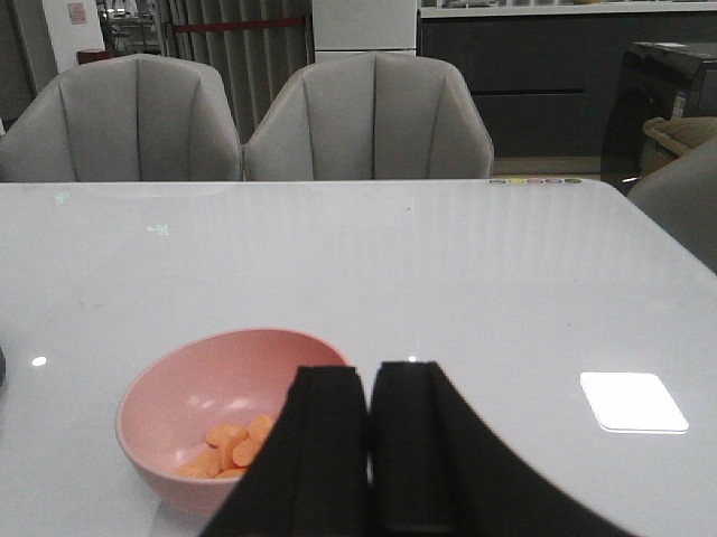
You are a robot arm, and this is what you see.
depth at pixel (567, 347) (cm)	45.6
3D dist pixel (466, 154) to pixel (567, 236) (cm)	42.0
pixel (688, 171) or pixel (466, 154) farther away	pixel (466, 154)
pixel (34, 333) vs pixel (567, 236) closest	pixel (34, 333)
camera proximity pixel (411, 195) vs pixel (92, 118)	pixel (411, 195)
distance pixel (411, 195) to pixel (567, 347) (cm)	40.6
